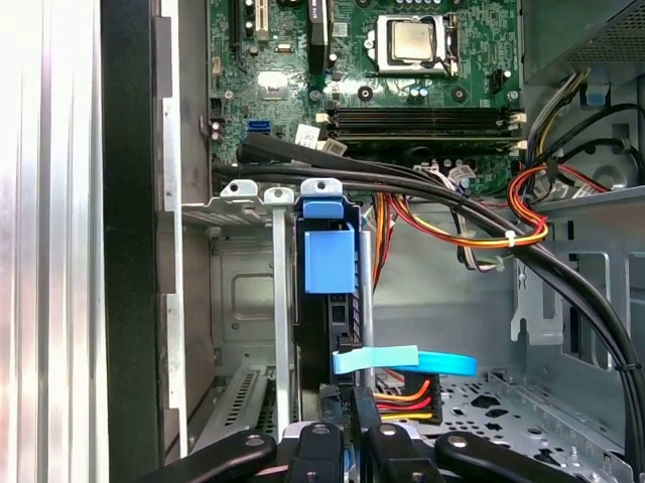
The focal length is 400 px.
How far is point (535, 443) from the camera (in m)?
0.219
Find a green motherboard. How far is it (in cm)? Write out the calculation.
Pixel: (260, 83)
Edges: (209, 81), (519, 76)
Size in pixels = √((519 − 209)² + (81 − 76)²) = 310 px
Physical size ≈ 24.6 cm
Depth = focal length × physical size / size in pixels = 400 × 24.6 / 310 = 31.7 cm
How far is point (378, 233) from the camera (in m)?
0.258
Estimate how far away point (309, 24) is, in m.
0.250
